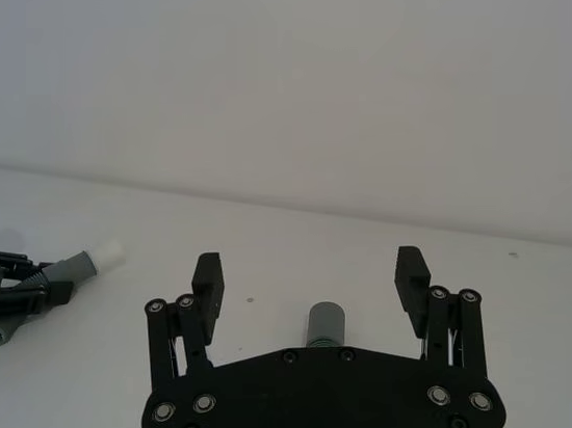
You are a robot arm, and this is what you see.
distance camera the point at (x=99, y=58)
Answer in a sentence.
Along the camera's viewing axis, the point at (x=99, y=58) is 41.6cm out.
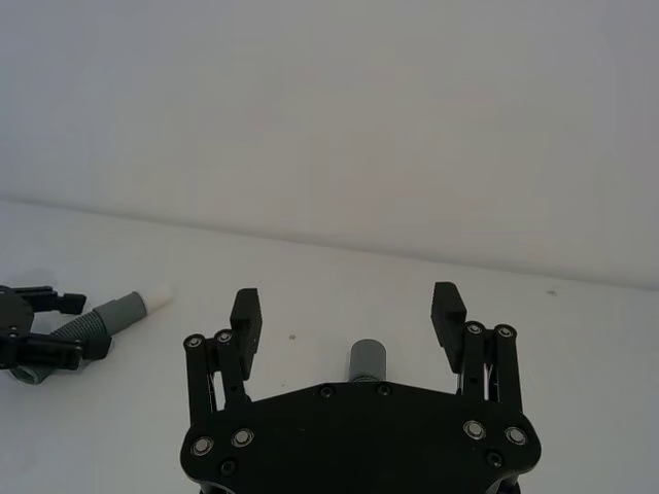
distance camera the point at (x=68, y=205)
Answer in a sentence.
Along the camera's viewing axis, the point at (x=68, y=205) is 51.5cm out.
